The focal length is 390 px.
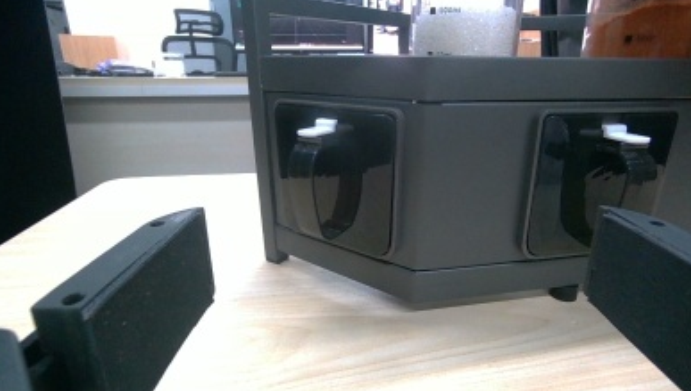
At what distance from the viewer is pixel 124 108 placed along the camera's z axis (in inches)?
57.36

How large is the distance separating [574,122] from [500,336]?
91 millimetres

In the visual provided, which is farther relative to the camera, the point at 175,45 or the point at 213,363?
the point at 175,45

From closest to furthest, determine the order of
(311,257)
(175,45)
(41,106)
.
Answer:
(311,257) < (41,106) < (175,45)

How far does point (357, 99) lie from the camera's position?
0.152m

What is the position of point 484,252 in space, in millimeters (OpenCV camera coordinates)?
(59, 24, 162)

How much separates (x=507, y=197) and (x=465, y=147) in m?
0.030

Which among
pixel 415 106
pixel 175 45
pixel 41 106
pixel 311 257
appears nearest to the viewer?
pixel 415 106

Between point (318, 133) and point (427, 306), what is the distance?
0.095m

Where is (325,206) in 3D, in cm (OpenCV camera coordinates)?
(-0.8, 0.4, 15.7)

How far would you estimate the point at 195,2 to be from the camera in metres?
3.180

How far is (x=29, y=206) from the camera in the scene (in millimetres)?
994

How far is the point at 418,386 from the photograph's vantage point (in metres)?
0.134

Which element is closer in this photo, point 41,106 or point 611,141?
point 611,141

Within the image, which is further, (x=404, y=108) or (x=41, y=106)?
(x=41, y=106)

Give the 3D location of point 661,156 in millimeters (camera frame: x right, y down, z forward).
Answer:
(137, -17, 162)

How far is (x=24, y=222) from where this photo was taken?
99.5 cm

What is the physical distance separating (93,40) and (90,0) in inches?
12.40

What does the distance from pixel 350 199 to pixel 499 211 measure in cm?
6.1

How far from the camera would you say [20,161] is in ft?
3.205

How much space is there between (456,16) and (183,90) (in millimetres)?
1515

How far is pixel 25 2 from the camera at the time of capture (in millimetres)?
956

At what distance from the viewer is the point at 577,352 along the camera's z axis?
14.9cm
